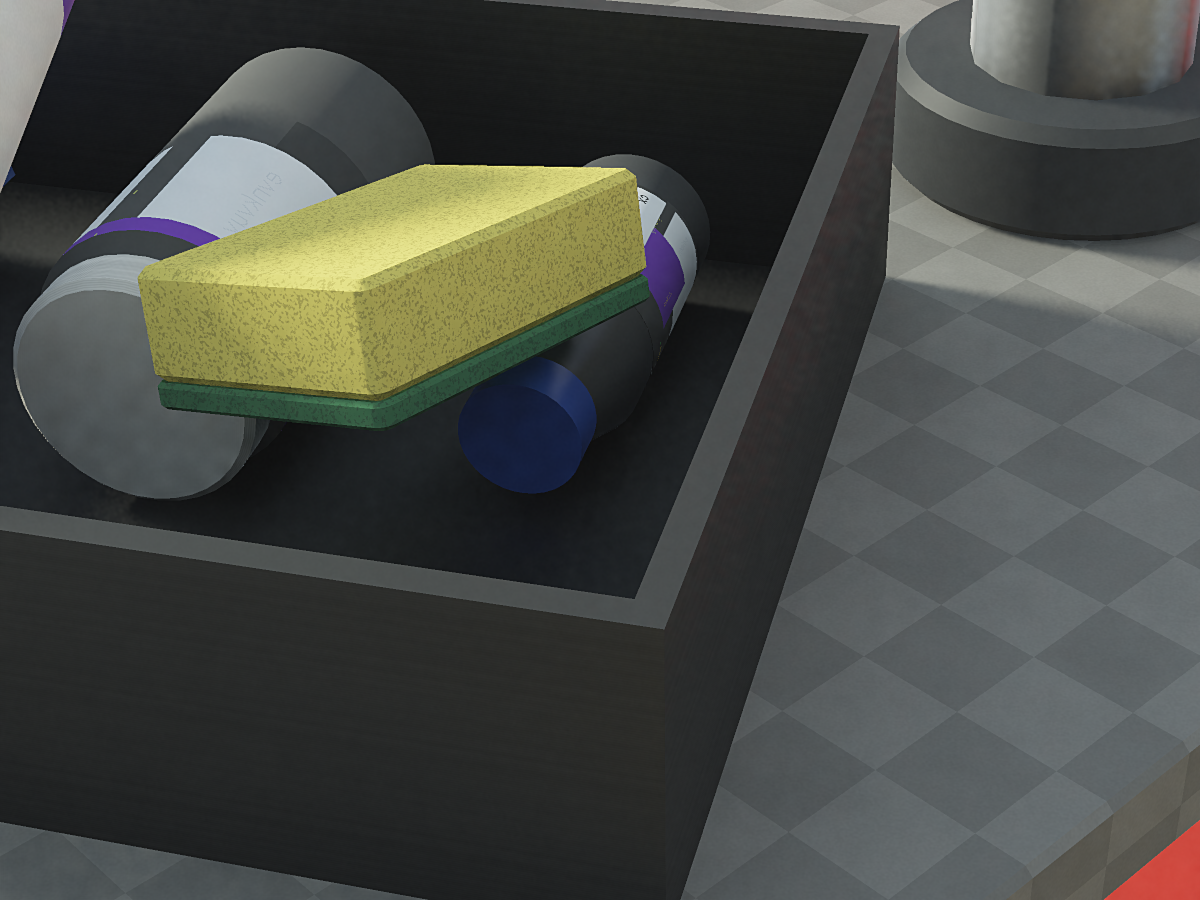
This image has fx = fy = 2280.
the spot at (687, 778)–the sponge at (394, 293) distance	11.0 centimetres
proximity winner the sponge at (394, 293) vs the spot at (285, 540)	the sponge at (394, 293)
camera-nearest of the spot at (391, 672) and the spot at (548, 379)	the spot at (391, 672)
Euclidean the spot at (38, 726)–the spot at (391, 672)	7.9 centimetres
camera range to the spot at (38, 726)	44.2 centimetres
